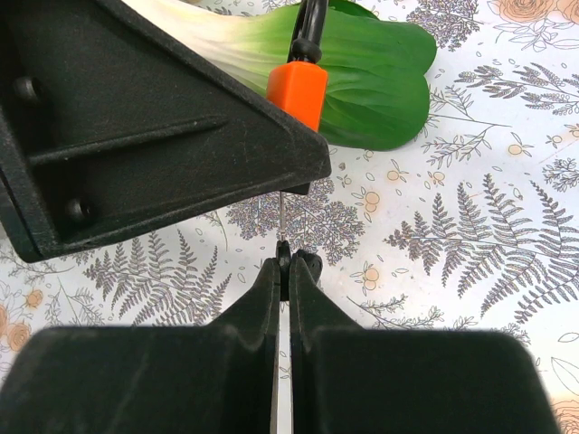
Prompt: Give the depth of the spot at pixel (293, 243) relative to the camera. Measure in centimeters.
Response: 29.1

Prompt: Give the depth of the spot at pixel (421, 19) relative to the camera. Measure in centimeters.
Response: 30.3

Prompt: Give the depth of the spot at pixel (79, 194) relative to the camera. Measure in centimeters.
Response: 9.4

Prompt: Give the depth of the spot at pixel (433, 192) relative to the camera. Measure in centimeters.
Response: 26.8

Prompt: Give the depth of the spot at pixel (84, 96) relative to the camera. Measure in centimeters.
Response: 8.8

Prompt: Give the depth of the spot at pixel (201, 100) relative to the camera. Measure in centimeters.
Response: 9.6

